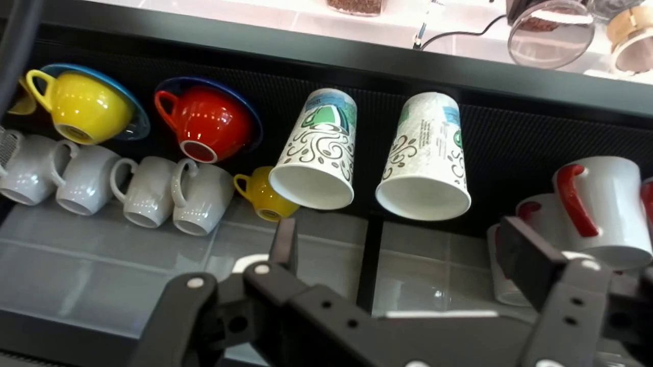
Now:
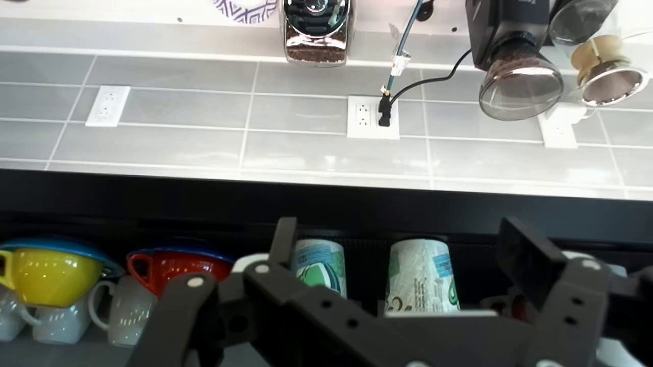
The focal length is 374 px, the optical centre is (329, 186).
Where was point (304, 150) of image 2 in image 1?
hidden
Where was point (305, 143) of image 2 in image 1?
hidden
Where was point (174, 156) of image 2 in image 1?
hidden
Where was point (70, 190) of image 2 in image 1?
[114, 14]
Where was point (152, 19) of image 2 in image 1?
out of view
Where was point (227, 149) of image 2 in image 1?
hidden
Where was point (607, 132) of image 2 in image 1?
hidden
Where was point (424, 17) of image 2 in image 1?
out of view
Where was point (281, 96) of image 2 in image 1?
hidden
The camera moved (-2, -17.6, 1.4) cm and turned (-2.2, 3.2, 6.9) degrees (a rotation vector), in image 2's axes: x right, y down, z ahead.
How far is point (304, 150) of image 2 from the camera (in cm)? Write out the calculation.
Match in image 1: hidden, so can't triangulate
Estimated depth: about 82.4 cm
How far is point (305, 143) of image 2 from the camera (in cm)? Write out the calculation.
Match in image 1: hidden, so can't triangulate
Estimated depth: about 83.2 cm
